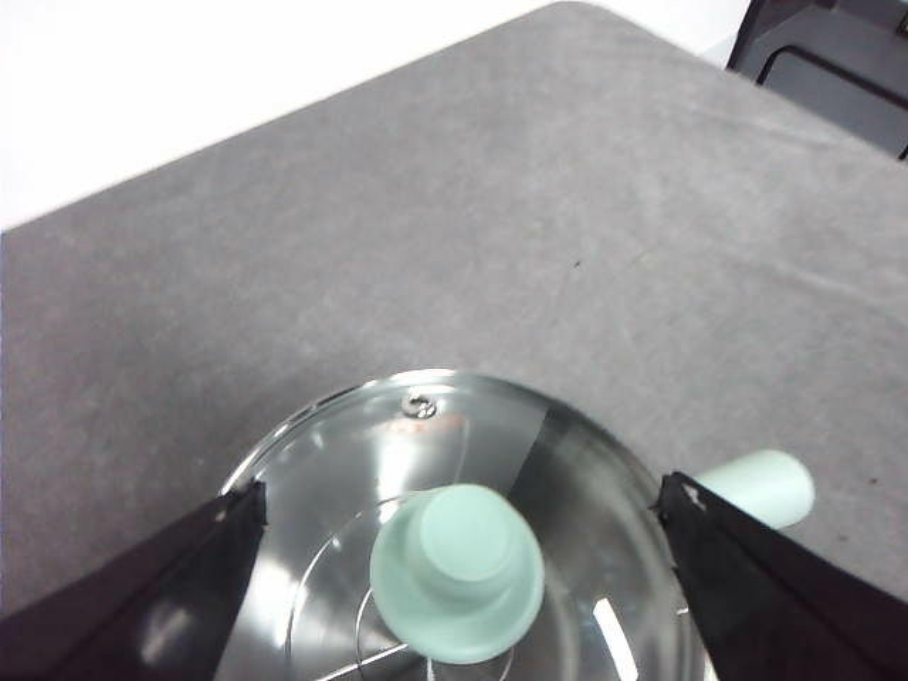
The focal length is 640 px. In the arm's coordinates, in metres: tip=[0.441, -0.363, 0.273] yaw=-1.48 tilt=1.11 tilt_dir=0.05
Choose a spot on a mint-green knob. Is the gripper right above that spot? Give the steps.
Mint-green knob: pixel (457, 572)
Where the gripper would land: (453, 615)
Gap right in the image ≈ 0.000 m
Gap up in the image ≈ 0.007 m
Image right, in the arm's axes = (cos(yaw), sin(yaw)) = (cos(-1.48), sin(-1.48)) = (0.091, -0.996)
Image up, in the arm's axes = (-sin(yaw), cos(yaw)) = (0.996, 0.091)
Move = gap right * image right + gap up * image up = 0.000 * (0.091, -0.996) + 0.007 * (0.996, 0.091) = (0.007, 0.001) m
Goal = tip + move = (0.441, -0.363) + (0.007, 0.001) = (0.448, -0.362) m
Length of the move = sqrt(0.007^2 + 0.001^2) = 0.007 m
Lined up (within 0.02 m)? 0.007 < 0.02, so yes
